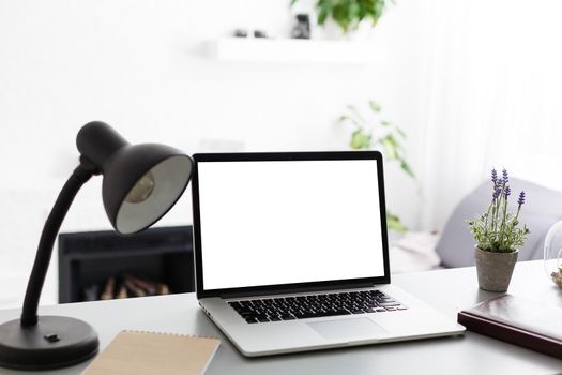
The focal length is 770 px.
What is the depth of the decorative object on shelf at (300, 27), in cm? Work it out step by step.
Edges: (300, 13), (300, 38)
Actual size ≈ 11.3 cm
Apparent size = 38 - 13 = 25 px
Depth = focal length · actual size / apparent size = 770 · 11.3 / 25 = 348.0 cm
